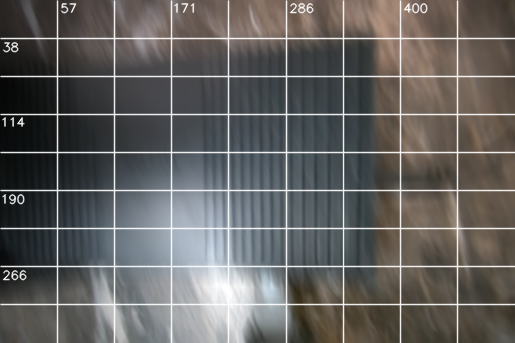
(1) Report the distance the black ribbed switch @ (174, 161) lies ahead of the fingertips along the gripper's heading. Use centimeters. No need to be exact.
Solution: The black ribbed switch @ (174, 161) is 1 cm ahead.
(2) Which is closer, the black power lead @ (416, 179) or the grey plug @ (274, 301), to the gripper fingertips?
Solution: Go with the grey plug.
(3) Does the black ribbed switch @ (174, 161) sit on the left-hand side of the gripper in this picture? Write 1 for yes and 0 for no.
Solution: 1
